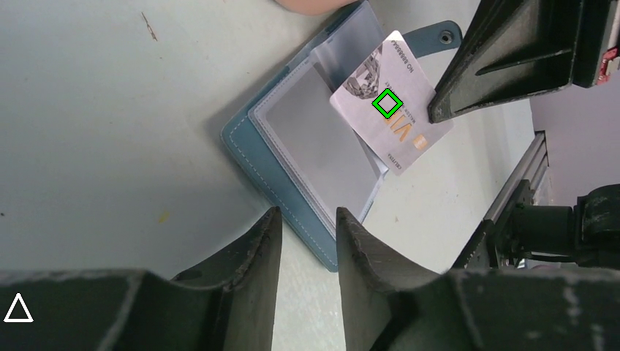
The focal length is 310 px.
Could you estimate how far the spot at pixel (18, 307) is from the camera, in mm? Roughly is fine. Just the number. 31
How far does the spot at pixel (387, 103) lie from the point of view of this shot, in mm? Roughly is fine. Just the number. 190
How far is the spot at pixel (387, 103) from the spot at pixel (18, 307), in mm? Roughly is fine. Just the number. 185
